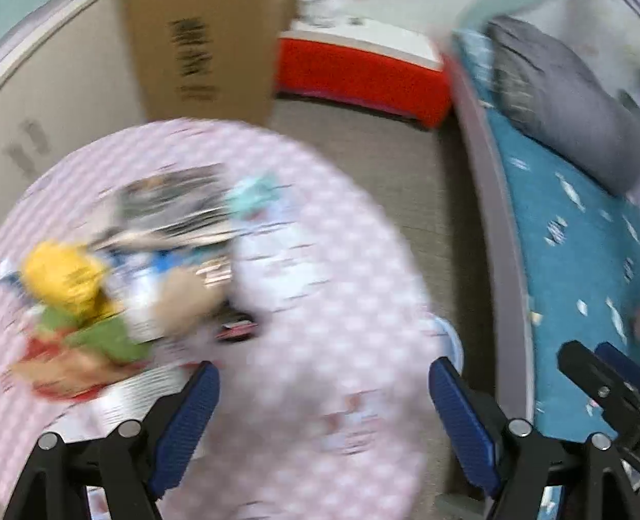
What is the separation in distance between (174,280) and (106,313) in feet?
0.218

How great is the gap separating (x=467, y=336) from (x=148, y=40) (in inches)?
58.17

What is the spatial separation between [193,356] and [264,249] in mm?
118

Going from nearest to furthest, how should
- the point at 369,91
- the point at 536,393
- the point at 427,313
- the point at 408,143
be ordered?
1. the point at 427,313
2. the point at 536,393
3. the point at 369,91
4. the point at 408,143

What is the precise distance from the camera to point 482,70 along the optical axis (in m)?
1.055

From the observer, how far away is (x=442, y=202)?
1275 mm

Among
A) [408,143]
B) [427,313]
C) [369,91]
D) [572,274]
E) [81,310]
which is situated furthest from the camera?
[408,143]

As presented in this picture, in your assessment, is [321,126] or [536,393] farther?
[321,126]

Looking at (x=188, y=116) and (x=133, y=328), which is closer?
(x=133, y=328)

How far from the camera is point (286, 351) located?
26.0 cm

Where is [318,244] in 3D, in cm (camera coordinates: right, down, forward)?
(-0.1, -1.5, 30.4)

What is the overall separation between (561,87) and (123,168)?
52.45 inches

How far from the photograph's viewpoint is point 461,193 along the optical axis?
1315mm

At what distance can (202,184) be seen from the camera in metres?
0.284

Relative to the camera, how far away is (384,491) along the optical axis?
0.723 feet

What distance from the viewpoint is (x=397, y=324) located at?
28.4cm

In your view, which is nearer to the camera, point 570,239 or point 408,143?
point 570,239

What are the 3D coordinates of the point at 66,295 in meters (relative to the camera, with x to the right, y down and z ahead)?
(-0.200, 0.024, 0.188)

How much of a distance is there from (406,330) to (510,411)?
616 millimetres

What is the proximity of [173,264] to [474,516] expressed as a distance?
3.149 feet

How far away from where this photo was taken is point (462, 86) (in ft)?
3.656

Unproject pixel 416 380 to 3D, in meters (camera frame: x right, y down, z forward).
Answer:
(0.089, 0.110, 0.265)

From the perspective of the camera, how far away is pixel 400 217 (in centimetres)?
120.2
